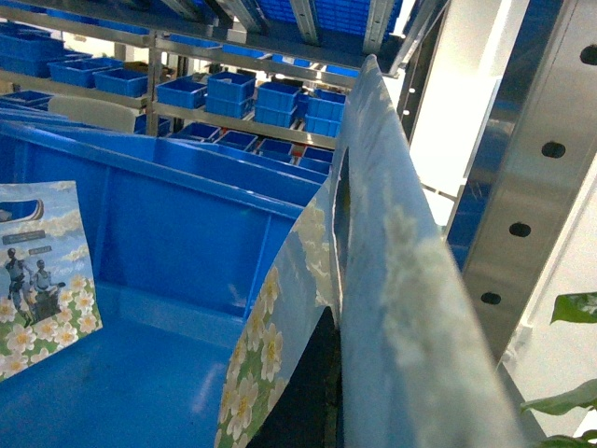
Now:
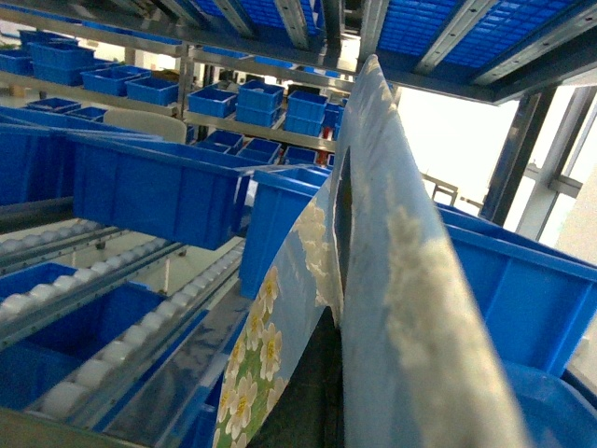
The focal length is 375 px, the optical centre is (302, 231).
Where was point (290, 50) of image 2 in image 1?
[183, 27]
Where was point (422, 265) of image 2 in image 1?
on the gripper
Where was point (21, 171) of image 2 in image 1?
out of view
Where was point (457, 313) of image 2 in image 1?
on the gripper
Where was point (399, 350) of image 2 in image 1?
on the gripper
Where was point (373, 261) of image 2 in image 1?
on the gripper
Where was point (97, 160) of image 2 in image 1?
out of view
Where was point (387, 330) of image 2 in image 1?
on the gripper
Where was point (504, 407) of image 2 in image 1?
on the gripper
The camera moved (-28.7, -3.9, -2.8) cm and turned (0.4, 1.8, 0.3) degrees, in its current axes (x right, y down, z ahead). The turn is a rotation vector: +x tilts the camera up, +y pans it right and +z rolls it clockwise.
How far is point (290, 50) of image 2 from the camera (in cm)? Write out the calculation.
In image 1: (183, 27)
Lens distortion: small
With the camera's turn undone = (183, 27) rotated by (-0.4, -1.8, -0.3) degrees = (169, 29)
Shift in x = 169 - 290 = -121 px
Pixels from centre = 169 - 302 = -133 px
Depth = (focal length * move right - pixels from centre * move ahead) / shift = (375 * (-28.7) - (-133) * (-2.8)) / (-121) = (-10762.5 - 372.4) / (-121) = -11134.9 / (-121) = 92.0 cm
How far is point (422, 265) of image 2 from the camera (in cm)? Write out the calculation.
In image 1: it moves with the camera, so can't triangulate
Depth by eye ~ 6.6 cm
